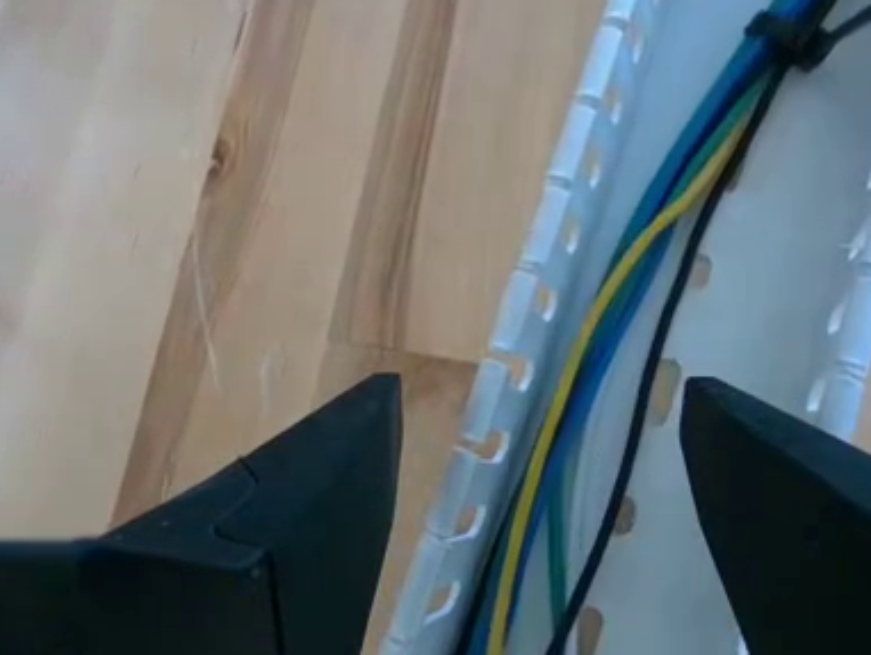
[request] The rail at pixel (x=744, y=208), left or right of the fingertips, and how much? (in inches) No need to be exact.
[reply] 2 to the right
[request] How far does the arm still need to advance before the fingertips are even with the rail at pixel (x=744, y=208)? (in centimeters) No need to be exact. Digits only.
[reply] 6
